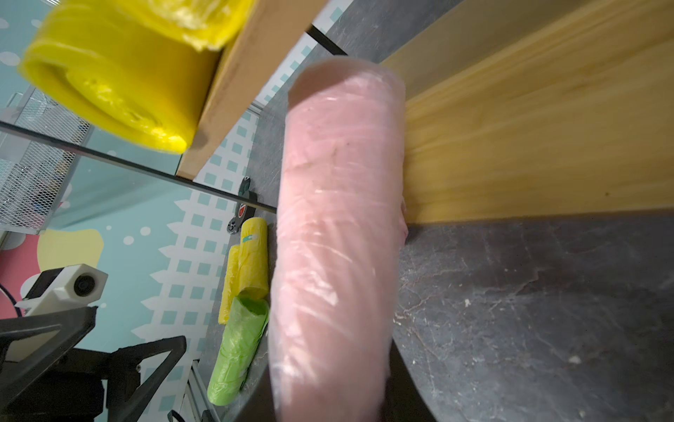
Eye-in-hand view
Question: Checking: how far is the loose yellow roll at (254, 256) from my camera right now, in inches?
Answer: 15.8 in or so.

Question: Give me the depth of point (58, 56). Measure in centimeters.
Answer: Point (58, 56) sits about 7.4 cm away.

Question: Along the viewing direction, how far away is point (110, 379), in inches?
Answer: About 9.1 in.

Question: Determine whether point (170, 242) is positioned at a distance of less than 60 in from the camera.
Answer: Yes.

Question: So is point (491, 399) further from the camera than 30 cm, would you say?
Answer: No.

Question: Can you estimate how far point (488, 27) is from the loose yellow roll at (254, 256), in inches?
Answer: Just about 15.7 in.

